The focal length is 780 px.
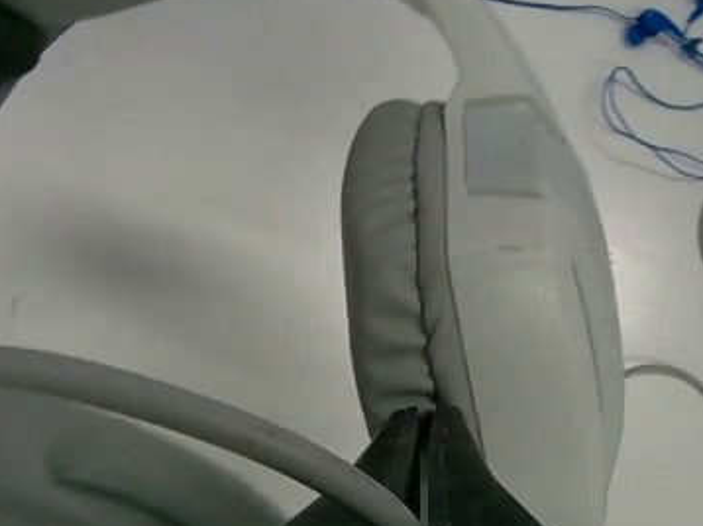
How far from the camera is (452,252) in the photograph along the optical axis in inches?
6.02

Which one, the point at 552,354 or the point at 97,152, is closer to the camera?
the point at 552,354

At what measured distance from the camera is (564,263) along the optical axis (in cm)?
15.4

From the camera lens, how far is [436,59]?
44.2 cm

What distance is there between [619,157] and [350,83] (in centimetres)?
15.9

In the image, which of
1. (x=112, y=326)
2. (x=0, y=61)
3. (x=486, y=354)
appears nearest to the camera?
(x=486, y=354)

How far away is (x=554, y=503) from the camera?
14.3 centimetres

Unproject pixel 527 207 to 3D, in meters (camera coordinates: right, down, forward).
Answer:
(0.036, -0.011, 0.157)

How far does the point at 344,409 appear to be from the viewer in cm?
40.5

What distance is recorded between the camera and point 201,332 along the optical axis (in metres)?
0.406

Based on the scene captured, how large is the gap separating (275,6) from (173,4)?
53mm

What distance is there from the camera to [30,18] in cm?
21.4

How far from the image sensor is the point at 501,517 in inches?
3.46

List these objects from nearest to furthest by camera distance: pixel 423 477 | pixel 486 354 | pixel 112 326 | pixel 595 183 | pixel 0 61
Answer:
1. pixel 423 477
2. pixel 486 354
3. pixel 0 61
4. pixel 112 326
5. pixel 595 183

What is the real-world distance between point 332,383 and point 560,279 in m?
0.267

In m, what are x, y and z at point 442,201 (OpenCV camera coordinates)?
(0.019, -0.012, 0.158)

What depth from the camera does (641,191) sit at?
0.440 metres

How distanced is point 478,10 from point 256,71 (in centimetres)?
27.5

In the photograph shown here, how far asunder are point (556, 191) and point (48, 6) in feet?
0.450

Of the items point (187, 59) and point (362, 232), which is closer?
point (362, 232)

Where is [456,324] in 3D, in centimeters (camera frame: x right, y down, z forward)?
(2.0, 1.2, 14.9)

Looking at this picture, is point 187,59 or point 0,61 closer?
point 0,61

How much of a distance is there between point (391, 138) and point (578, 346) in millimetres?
61
